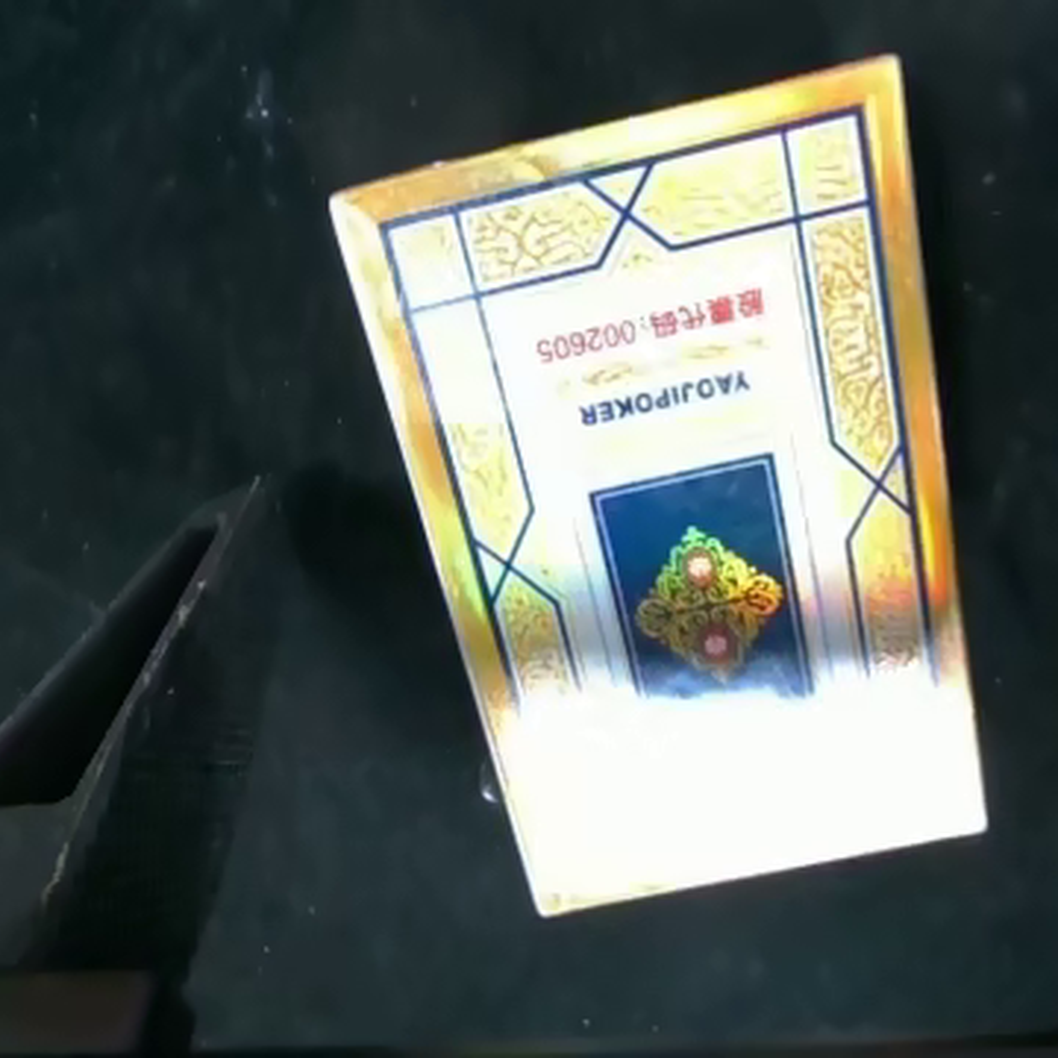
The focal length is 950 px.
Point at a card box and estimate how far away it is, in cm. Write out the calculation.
Location: (665, 486)
Endpoints: (611, 125), (787, 865)
Span in pixels = √((787 − 611)² + (865 − 125)²) = 761 px
Physical span ≈ 9.6 cm
Distance = focal length × physical span ÷ span in pixels = 950 × 9.6 ÷ 761 = 12.0 cm
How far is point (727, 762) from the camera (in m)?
0.124
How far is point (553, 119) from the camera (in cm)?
11.2
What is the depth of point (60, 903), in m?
0.068
